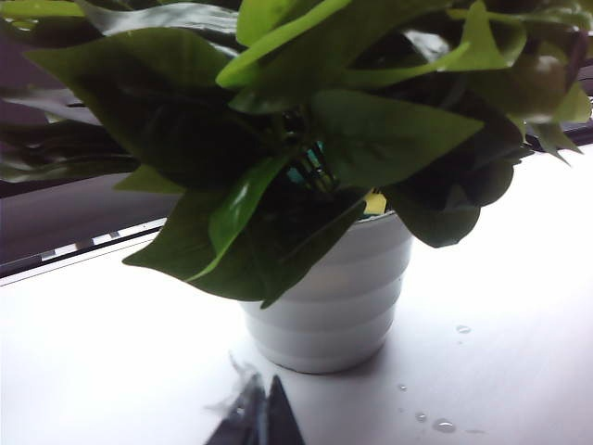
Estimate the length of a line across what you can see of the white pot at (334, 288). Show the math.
Actual span ≈ 12.8 cm
Opposite edges: (268, 357), (410, 256)
Apparent span = √((410 − 268)² + (357 − 256)²) = 174 px
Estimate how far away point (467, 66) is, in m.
0.115
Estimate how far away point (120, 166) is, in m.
0.186
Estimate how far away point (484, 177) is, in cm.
15.7
